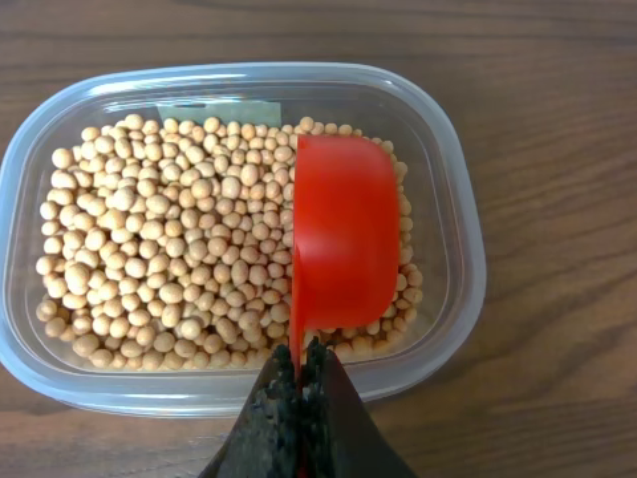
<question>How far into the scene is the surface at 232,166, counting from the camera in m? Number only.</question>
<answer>0.165</answer>
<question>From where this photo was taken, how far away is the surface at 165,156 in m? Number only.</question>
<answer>0.160</answer>
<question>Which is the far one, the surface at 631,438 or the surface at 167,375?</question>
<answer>surface at 631,438</answer>
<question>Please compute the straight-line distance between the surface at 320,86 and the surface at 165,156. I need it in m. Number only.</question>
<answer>0.065</answer>
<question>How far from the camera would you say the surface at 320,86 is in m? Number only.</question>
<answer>0.166</answer>
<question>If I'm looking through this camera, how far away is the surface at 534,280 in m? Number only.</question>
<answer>0.220</answer>
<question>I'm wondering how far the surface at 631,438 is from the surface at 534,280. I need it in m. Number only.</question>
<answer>0.077</answer>
